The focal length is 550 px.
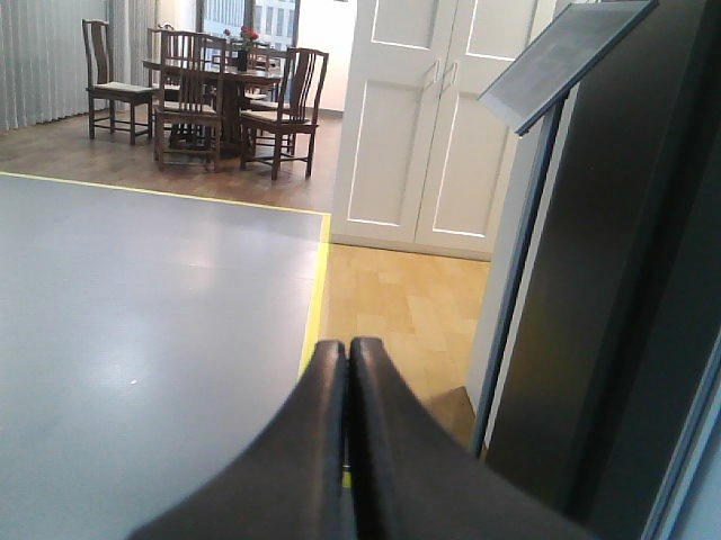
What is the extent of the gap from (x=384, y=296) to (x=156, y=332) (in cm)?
103.0

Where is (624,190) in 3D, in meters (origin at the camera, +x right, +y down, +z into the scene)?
(0.457, -0.089, 0.934)

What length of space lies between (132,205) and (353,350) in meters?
3.54

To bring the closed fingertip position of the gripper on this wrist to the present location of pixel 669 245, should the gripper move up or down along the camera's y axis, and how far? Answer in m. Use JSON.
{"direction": "up", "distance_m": 0.029}

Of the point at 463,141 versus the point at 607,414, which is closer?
the point at 607,414

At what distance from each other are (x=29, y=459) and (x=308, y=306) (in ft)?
3.87

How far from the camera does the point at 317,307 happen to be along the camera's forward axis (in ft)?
7.65

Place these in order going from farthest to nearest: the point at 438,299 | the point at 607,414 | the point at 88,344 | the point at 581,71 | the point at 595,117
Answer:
the point at 438,299, the point at 88,344, the point at 595,117, the point at 581,71, the point at 607,414

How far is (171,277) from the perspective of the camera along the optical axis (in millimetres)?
2456

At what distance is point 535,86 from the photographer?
0.78m

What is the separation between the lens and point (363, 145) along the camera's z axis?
120.15 inches

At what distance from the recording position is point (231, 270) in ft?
8.54

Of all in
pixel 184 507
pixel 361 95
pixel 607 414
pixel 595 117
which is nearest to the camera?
pixel 184 507

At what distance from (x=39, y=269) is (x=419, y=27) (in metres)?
2.11

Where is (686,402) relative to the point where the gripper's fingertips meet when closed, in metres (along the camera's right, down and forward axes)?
(0.207, 0.067, 0.225)

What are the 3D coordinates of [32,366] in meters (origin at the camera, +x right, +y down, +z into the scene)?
(-0.973, 0.376, 1.725)

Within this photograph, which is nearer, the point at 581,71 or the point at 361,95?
the point at 581,71

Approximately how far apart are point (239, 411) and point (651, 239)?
4.773ft

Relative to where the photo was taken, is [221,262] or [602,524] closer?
[602,524]

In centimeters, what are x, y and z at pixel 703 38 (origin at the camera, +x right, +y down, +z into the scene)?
(21.2, -12.3, 33.6)

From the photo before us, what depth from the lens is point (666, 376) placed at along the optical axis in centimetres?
35.2

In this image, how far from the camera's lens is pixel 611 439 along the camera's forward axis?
0.39 m

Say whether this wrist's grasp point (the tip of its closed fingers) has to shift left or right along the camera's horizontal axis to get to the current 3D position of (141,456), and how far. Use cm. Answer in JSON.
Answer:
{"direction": "left", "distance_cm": 52.4}

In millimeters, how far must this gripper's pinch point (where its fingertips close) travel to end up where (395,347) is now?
2052

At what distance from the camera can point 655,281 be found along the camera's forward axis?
361 mm

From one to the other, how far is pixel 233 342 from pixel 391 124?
1.56 meters

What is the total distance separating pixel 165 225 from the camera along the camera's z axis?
309.0cm
